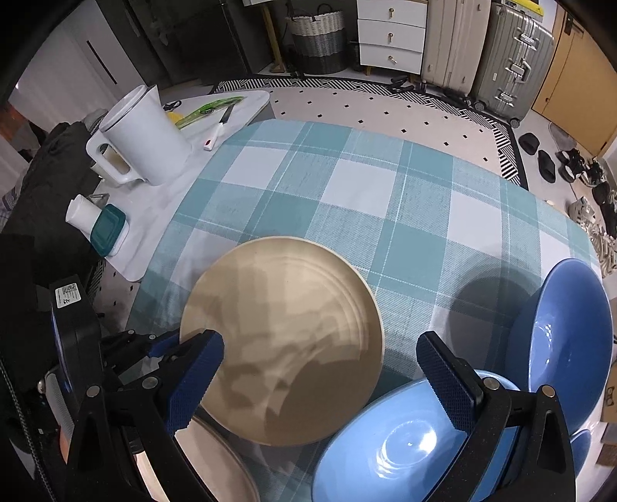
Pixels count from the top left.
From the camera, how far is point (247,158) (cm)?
It's roughly 30.6cm from the lens.

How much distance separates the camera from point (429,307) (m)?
That's 0.214m.

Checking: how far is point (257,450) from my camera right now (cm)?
Around 18.5cm.

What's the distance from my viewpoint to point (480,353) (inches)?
It's 7.5in away.

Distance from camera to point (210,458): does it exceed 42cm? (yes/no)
no

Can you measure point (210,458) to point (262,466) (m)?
0.057m

